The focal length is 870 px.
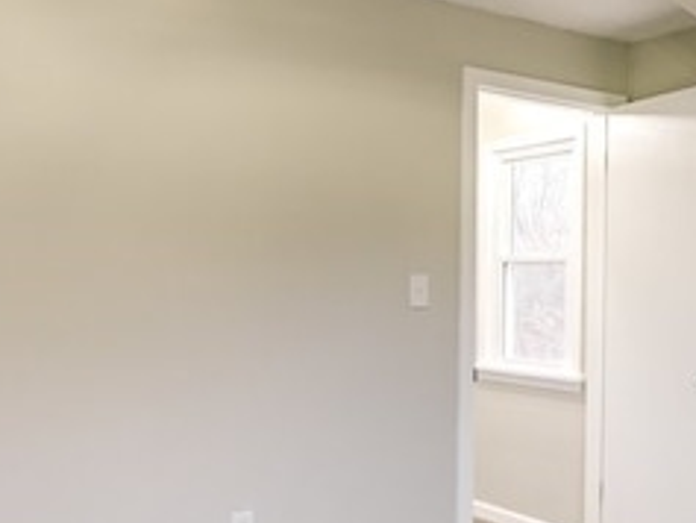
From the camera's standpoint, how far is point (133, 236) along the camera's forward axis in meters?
2.73

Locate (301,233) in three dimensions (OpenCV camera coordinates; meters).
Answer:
(-0.17, -0.09, 3.05)

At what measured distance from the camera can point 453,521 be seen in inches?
133

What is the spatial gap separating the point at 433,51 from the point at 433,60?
33 millimetres

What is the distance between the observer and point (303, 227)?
10.0 ft

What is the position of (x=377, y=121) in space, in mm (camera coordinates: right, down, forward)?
(106, -507, 3211)

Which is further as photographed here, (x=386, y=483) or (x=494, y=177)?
(x=494, y=177)

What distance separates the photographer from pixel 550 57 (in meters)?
3.67

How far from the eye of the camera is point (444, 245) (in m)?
3.37

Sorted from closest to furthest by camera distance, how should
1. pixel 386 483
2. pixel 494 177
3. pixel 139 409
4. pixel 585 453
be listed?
pixel 139 409, pixel 386 483, pixel 585 453, pixel 494 177

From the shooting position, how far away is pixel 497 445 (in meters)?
4.49

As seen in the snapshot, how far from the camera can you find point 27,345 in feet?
8.36

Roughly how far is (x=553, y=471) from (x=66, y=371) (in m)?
2.52

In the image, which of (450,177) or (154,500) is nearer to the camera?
(154,500)

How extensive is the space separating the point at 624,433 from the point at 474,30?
179 centimetres

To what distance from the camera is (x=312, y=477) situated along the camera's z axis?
120 inches

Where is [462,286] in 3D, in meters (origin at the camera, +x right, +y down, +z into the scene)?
(0.45, 0.10, 3.40)

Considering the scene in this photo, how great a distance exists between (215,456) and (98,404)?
44 centimetres

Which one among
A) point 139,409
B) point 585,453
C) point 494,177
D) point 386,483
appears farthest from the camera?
point 494,177

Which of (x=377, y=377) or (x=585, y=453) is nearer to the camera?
(x=377, y=377)

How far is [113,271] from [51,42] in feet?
2.33

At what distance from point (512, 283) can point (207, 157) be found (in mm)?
2298

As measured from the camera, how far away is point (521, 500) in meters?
4.34
